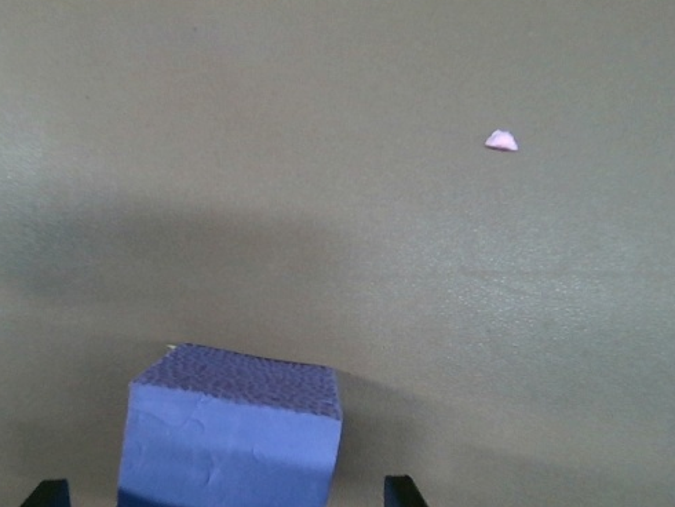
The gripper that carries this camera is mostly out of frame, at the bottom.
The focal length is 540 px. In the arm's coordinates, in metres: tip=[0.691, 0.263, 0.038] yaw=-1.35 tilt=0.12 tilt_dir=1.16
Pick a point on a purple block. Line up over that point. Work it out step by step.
Purple block: at (230, 474)
Going straight down, the gripper lands at: (228, 484)
Offset right in the picture ~ 0.004 m
Offset up in the picture ~ 0.012 m
Picture right, in the arm's axes = (cos(yaw), sin(yaw)) = (cos(-1.35), sin(-1.35)) = (0.219, -0.976)
Picture up, in the arm's axes = (-sin(yaw), cos(yaw)) = (0.976, 0.219)
Move = offset right * picture right + offset up * picture up = 0.004 * (0.219, -0.976) + 0.012 * (0.976, 0.219) = (0.013, -0.001) m
Target = tip + move = (0.691, 0.263) + (0.013, -0.001) = (0.704, 0.262) m
Distance to move = sqrt(0.013**2 + (-0.001)**2) = 0.013 m
Already lined up (within 0.02 m)? 0.013 < 0.02, so yes
